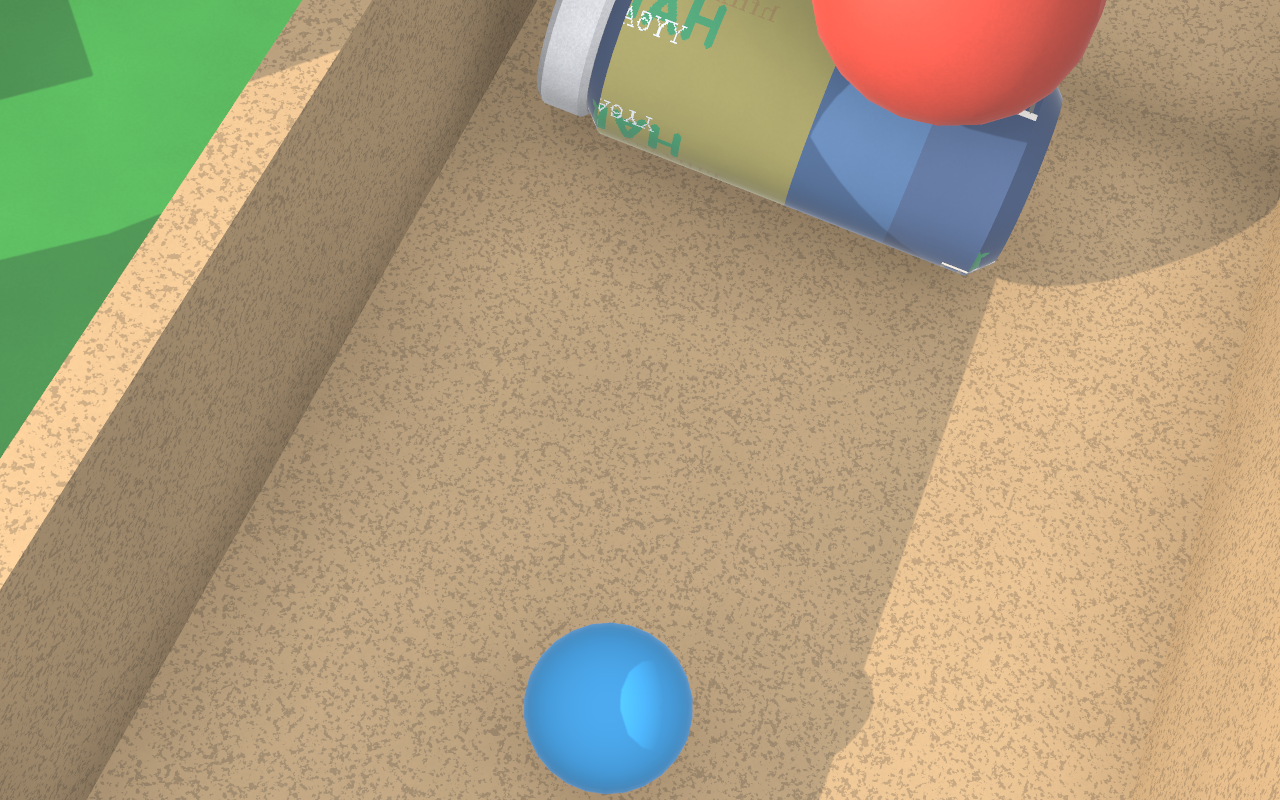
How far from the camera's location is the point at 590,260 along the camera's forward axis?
1.638 ft

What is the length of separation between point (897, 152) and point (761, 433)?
0.08 meters

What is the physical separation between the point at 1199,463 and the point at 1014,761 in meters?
0.11

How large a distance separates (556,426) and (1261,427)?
185 mm

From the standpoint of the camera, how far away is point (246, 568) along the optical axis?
44.2 centimetres

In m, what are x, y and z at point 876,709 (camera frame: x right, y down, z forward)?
(0.060, 0.078, 0.445)

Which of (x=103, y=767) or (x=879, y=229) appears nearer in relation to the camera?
(x=103, y=767)

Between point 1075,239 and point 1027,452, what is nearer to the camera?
point 1027,452

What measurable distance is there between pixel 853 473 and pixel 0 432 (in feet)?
0.74

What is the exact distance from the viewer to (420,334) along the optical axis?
481 mm

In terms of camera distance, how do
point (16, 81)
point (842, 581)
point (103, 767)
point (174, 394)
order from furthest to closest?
1. point (16, 81)
2. point (842, 581)
3. point (103, 767)
4. point (174, 394)

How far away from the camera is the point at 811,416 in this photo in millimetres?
484

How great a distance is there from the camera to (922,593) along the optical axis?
46.2 cm

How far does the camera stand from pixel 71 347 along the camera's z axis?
46.9 centimetres

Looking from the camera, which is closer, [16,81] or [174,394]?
[174,394]

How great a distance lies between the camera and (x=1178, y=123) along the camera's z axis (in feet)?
1.79

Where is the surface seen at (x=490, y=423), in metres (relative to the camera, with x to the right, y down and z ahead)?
(-0.040, 0.006, 0.470)

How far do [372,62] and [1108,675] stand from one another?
9.52 inches

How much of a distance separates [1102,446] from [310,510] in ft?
0.71

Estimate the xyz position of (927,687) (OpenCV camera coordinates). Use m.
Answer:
(0.073, 0.073, 0.449)

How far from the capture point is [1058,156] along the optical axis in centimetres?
53.8

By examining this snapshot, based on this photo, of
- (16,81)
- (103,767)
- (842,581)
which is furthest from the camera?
(16,81)

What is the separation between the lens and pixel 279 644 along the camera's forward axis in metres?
0.43
